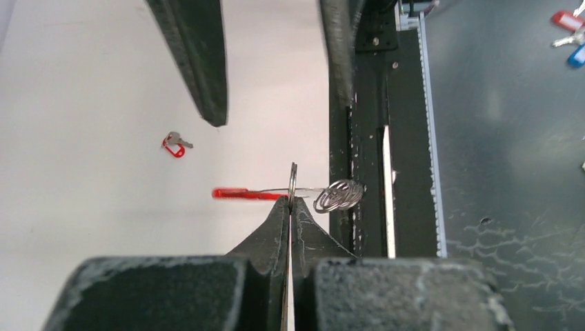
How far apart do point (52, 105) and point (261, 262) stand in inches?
27.97

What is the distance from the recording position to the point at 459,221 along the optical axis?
42.0cm

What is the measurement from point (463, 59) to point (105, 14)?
0.704m

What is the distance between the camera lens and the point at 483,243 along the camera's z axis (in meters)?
0.408

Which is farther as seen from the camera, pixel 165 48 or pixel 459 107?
pixel 165 48

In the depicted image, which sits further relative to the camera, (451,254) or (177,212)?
(177,212)

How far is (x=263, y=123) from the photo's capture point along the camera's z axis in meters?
0.508

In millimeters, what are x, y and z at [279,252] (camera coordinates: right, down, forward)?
(-4, 23, 80)

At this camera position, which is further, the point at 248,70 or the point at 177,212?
the point at 248,70

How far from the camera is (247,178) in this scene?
488 mm

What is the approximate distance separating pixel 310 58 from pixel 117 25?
416 millimetres

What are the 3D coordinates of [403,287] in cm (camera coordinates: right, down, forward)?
(1.2, 1.3, 3.2)

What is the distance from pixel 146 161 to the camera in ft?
1.716

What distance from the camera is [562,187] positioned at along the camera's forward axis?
41.1 centimetres

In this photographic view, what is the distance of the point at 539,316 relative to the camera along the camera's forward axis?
0.379 meters

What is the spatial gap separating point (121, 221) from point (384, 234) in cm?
43.3

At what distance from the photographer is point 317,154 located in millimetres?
482

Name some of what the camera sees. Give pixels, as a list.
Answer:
- keyring (292,181)
